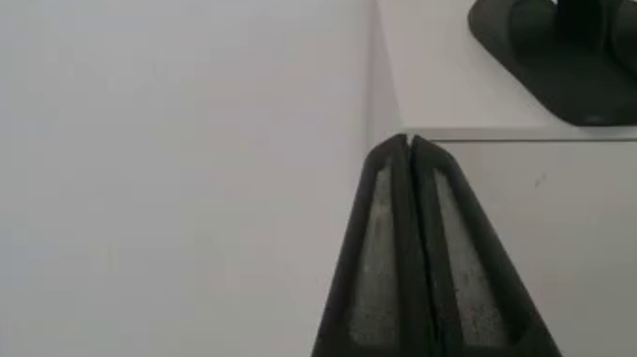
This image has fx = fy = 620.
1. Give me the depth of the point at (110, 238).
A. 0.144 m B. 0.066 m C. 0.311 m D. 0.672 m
D
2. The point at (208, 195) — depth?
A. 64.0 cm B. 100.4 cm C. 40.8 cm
A
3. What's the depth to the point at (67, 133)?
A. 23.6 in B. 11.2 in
A
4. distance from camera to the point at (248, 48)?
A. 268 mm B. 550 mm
B
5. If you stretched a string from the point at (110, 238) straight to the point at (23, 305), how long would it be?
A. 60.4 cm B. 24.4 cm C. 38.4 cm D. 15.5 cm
D
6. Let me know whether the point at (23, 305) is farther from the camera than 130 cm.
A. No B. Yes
A
